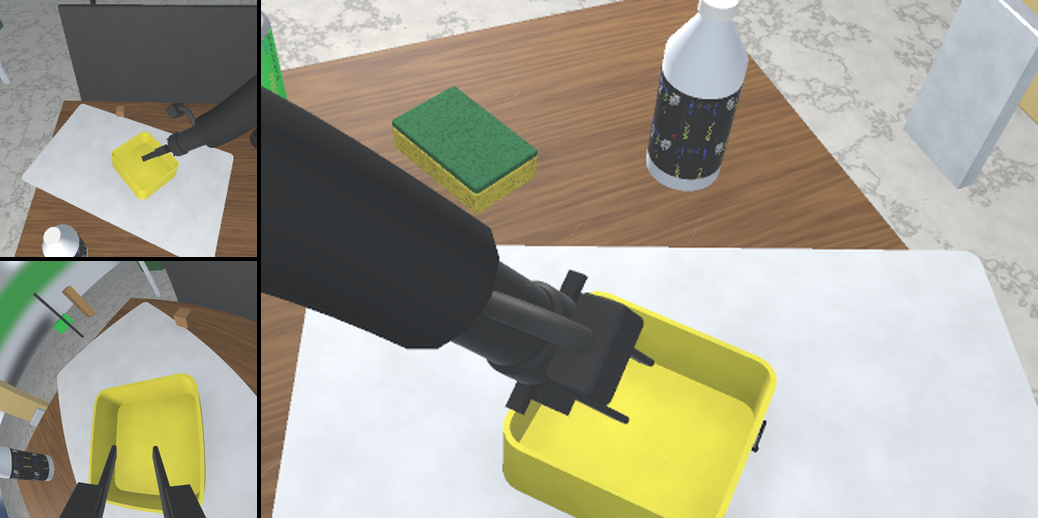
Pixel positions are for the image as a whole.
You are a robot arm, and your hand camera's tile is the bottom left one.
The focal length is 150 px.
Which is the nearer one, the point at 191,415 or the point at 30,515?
the point at 191,415

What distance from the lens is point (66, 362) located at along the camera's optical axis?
233.0 cm

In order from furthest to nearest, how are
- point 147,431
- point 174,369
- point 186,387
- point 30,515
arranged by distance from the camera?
point 30,515
point 174,369
point 147,431
point 186,387

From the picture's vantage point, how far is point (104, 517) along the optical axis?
18.7cm

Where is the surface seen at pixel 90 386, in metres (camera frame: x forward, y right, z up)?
(0.322, -0.084, 0.008)

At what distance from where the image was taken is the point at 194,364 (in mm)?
219

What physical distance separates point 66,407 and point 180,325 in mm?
318

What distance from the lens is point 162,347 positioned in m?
0.27

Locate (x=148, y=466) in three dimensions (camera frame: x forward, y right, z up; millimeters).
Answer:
(192, 28, -111)

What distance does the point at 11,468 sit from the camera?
19.7cm

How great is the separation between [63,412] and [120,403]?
0.18 m

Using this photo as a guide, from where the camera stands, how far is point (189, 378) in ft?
0.51

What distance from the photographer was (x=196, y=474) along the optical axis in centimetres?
15.5

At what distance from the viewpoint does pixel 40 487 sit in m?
0.29

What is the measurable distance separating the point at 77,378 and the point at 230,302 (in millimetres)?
565

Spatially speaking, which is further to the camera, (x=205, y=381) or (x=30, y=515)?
(x=30, y=515)

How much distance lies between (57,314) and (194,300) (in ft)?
6.87
